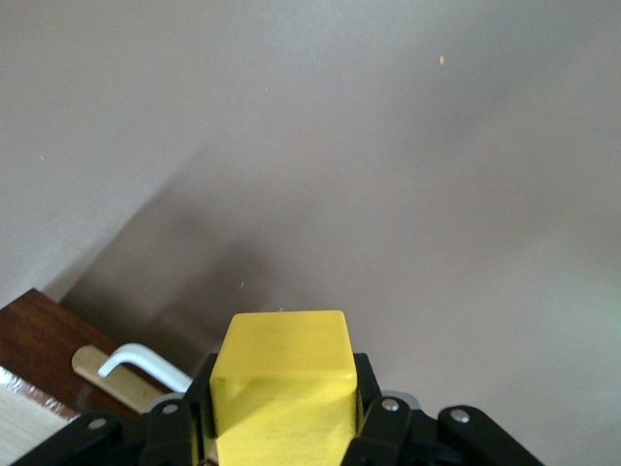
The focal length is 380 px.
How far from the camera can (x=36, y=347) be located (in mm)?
261

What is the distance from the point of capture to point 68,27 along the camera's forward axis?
334 millimetres

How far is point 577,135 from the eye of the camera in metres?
0.400

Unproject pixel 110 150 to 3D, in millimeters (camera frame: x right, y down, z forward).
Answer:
(-201, -83, 370)

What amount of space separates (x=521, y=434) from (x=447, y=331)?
222 mm

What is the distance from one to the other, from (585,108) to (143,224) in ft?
1.582

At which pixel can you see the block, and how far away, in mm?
(282, 385), 129 mm

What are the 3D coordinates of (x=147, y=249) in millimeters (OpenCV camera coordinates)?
(-179, 16, 405)

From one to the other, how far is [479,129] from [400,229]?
13.3cm

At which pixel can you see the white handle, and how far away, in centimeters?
(144, 362), 28.1 centimeters

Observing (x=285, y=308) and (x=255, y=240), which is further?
(x=285, y=308)

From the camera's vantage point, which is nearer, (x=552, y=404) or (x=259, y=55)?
(x=259, y=55)

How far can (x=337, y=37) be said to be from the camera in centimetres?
35.3

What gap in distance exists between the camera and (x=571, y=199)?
16.65 inches

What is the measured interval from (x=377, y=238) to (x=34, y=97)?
36.7 cm

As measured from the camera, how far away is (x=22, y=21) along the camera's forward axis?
33.1 centimetres

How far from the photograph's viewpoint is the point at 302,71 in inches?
14.18

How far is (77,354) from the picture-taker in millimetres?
276

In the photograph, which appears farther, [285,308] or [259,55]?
[285,308]
